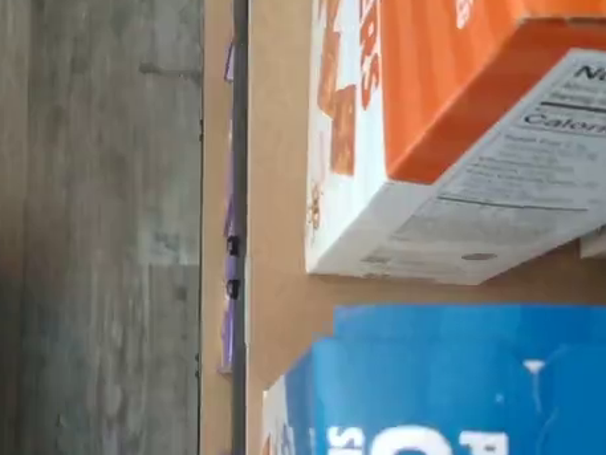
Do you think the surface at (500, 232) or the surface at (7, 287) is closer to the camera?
The surface at (500, 232).
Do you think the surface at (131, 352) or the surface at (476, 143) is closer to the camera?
The surface at (476, 143).
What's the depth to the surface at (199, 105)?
Roughly 1.100 m.
